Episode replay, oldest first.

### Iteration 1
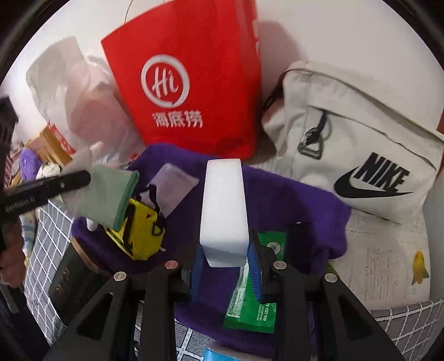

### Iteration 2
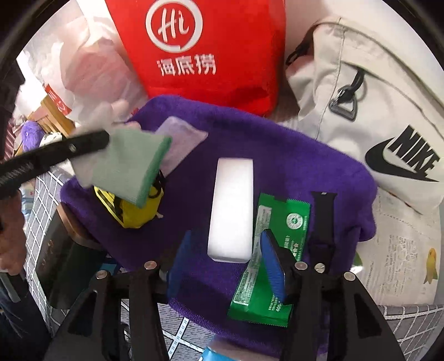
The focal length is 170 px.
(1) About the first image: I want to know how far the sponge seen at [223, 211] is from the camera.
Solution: Maybe 4.3 inches.
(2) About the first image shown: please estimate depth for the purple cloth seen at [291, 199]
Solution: Looks like 8.7 inches.
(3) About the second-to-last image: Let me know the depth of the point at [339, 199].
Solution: Roughly 7.5 inches from the viewpoint.
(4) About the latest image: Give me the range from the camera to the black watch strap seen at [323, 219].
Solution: Maybe 6.1 inches.
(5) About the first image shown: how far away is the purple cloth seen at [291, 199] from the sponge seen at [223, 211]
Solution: It's about 5.7 inches.
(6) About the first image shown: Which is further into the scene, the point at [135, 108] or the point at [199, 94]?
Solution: The point at [135, 108], it's more distant.
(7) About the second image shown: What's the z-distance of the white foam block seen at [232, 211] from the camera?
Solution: It's 4.7 inches away.
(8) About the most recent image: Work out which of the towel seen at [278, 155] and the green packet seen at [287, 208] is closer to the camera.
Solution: The green packet is closer to the camera.
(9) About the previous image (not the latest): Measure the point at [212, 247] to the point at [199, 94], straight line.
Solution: About 7.5 inches apart.
